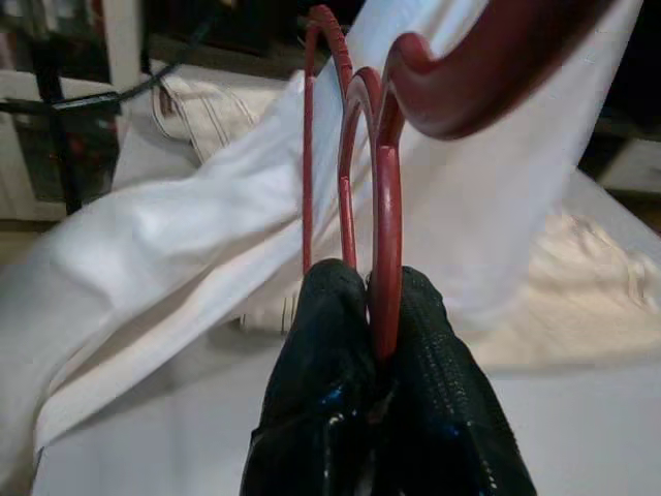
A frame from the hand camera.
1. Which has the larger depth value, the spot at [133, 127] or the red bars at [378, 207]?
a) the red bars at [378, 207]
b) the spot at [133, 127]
b)
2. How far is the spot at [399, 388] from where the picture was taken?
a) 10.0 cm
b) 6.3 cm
b)
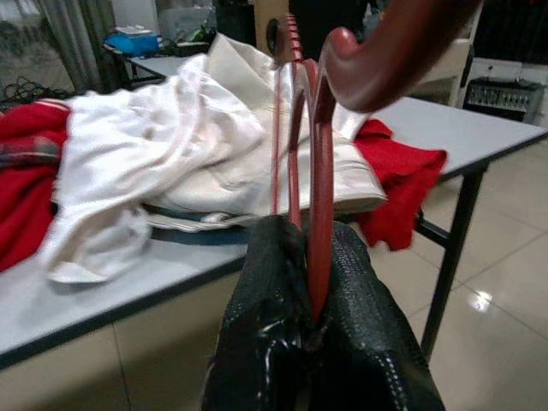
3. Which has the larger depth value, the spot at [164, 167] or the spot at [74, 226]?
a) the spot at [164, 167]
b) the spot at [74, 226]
a)
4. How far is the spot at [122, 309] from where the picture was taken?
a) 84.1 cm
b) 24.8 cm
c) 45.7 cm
b)
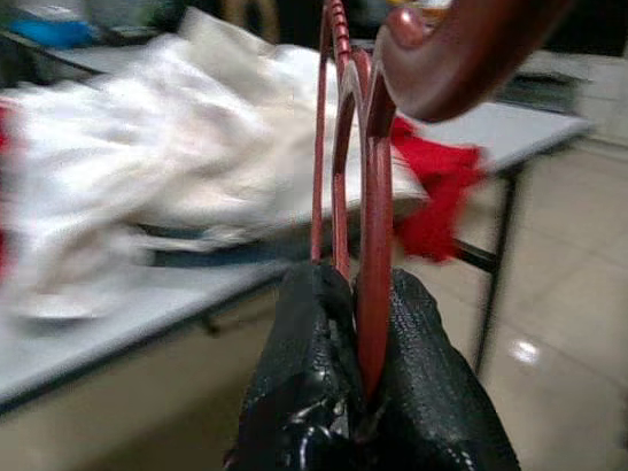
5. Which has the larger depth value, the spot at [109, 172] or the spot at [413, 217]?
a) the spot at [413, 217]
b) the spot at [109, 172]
a)
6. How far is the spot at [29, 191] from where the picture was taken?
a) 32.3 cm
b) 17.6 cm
a)
